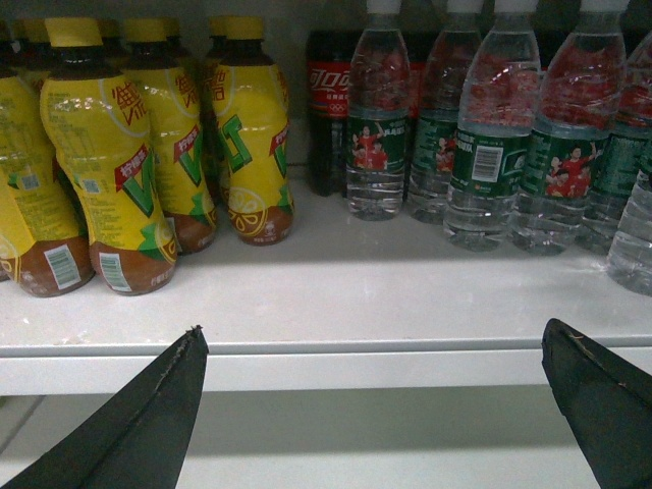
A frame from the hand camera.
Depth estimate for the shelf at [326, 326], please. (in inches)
12.4 in

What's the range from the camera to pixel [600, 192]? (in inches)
14.7 in

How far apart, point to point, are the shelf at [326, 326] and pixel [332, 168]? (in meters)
0.242 m

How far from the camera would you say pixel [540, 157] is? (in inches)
14.1 in

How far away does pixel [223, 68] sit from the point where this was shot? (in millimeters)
332 mm

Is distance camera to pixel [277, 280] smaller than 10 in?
nope

